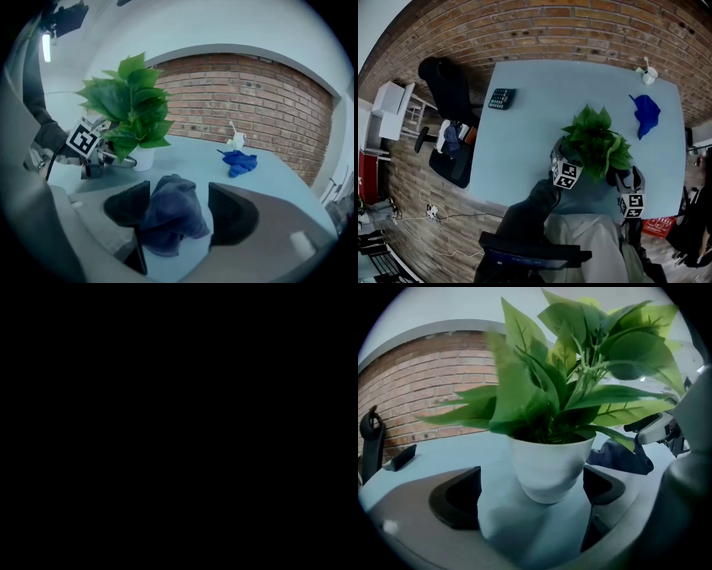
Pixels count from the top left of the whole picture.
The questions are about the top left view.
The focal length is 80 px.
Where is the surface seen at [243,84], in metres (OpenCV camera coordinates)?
(0.449, -0.382, 0.411)

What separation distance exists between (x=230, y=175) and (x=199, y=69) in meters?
0.707

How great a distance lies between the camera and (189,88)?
57.8 centimetres

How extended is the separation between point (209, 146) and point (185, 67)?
644mm

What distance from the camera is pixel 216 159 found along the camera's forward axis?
32.8 cm

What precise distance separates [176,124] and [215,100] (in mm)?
355

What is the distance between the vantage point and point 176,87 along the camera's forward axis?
61.9 cm

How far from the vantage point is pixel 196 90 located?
1.845 feet

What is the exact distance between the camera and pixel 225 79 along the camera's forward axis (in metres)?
0.456

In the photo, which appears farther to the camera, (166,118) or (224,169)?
(166,118)

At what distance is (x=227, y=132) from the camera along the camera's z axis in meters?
0.538

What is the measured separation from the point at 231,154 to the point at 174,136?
46.4 centimetres

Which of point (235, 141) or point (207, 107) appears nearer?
point (235, 141)

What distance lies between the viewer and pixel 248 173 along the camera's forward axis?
224 mm

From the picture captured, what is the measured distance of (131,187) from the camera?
63mm

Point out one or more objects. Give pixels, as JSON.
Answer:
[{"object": "dark cloth", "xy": [166, 221]}]

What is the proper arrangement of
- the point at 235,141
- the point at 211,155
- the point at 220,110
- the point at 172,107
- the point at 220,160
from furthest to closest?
the point at 172,107 > the point at 220,110 > the point at 235,141 > the point at 211,155 > the point at 220,160

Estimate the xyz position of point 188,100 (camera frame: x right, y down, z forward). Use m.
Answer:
(0.084, -0.313, 0.607)
